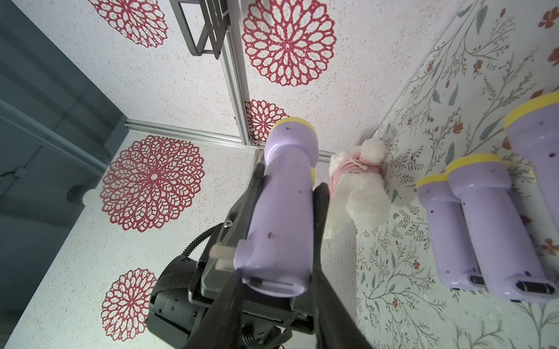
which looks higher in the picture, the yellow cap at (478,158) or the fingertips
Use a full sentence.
The yellow cap at (478,158) is higher in the picture.
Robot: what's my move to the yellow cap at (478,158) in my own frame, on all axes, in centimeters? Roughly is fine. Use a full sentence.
In gripper coordinates, the offset from the fingertips to the yellow cap at (478,158) is 20 centimetres to the right, 1 centimetre up and 12 centimetres forward.
